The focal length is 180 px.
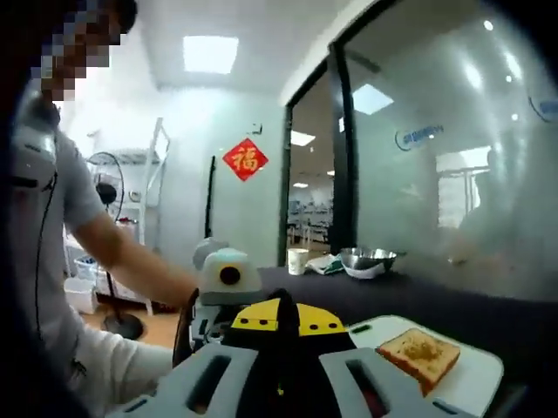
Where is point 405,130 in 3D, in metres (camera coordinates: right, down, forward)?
(0.429, -0.307, 0.525)

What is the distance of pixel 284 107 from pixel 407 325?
81.50 inches

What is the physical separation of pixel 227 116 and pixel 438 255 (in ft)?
6.537

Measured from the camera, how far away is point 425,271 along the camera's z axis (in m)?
0.458

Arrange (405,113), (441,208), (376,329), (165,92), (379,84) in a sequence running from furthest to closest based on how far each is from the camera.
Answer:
(165,92), (379,84), (405,113), (441,208), (376,329)

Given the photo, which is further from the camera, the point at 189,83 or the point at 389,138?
the point at 189,83

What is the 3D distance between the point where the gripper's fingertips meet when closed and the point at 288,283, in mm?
314

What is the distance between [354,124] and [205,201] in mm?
1393

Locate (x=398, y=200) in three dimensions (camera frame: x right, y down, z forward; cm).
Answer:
(40.2, -4.8, 58.7)

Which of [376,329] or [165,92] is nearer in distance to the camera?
[376,329]

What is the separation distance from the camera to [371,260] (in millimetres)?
444

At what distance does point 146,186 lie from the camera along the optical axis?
1.171 m

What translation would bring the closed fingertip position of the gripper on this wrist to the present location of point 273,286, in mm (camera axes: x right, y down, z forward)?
(-47, 111, 270)

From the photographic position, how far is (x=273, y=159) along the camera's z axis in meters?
1.750

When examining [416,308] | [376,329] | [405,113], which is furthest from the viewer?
[405,113]

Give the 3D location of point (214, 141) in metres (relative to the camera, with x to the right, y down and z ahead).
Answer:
(-0.736, -0.712, 1.605)

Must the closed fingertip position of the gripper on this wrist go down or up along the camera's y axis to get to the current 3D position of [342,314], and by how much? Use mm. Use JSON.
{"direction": "down", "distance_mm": 110}

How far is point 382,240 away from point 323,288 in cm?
40.1

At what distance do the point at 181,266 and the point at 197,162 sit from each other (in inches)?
39.94

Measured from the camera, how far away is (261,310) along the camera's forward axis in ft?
0.275

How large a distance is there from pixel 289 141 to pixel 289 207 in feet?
2.192

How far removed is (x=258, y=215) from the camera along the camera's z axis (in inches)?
67.48

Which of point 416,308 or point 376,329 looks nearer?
point 376,329

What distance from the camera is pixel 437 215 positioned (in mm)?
437

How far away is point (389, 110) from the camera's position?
0.580 metres

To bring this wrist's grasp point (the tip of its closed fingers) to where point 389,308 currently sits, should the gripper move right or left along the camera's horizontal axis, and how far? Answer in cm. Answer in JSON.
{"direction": "right", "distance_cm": 16.9}

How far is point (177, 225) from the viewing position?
1.508 metres
